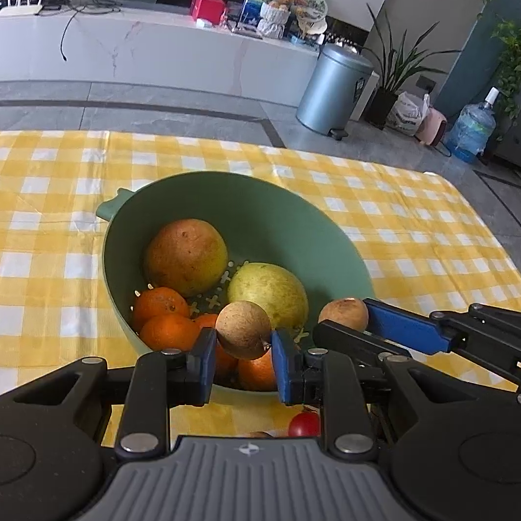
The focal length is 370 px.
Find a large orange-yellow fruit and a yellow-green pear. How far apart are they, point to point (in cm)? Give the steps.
Large orange-yellow fruit: pixel (186, 256), depth ≈ 26.8 cm
Yellow-green pear: pixel (269, 293), depth ≈ 26.0 cm
Gap in the image plane ≈ 6.6 cm
Depth gap = 26.8 - 26.0 = 0.8 cm
Total distance = √(gap in the image plane² + depth gap²) = √(6.6² + 0.8²) = 6.6 cm
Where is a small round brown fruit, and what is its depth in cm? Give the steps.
Location: (243, 329)
Edge pixels: (234, 357), (252, 302)
Apparent size = √((252 - 234)² + (357 - 302)²) = 58 px
True size ≈ 2.5 cm
Depth = focal length × true size / apparent size = 370 × 2.5 / 58 = 15.9 cm
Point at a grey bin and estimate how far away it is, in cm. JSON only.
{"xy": [332, 90], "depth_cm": 147.5}
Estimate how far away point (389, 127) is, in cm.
201.7
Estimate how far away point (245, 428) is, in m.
0.245
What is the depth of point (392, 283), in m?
0.405
